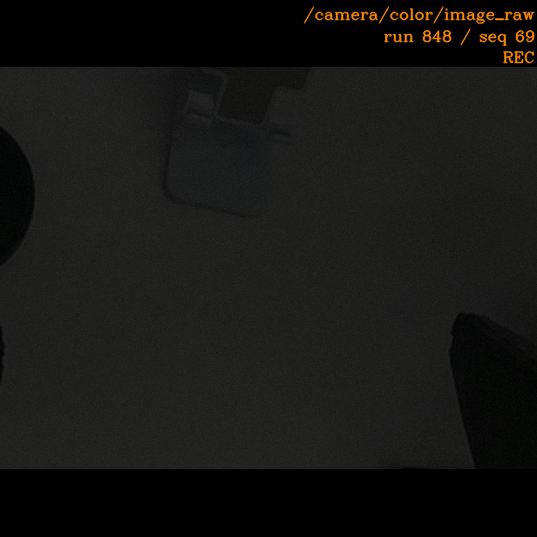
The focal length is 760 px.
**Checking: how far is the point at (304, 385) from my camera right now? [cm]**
The depth of the point at (304, 385) is 44 centimetres.

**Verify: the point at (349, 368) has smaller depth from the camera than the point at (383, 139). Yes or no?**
Yes.

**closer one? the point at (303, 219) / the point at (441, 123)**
Measured from the camera, the closer of the point at (303, 219) and the point at (441, 123) is the point at (303, 219).

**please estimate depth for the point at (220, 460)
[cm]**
The point at (220, 460) lies at roughly 41 centimetres from the camera.

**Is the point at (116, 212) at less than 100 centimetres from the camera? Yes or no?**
Yes.

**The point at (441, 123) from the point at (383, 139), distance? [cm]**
Going straight from the point at (441, 123) to the point at (383, 139) covers 5 centimetres.

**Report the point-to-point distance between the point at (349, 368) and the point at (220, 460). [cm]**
The segment joining the point at (349, 368) and the point at (220, 460) has a length of 10 centimetres.

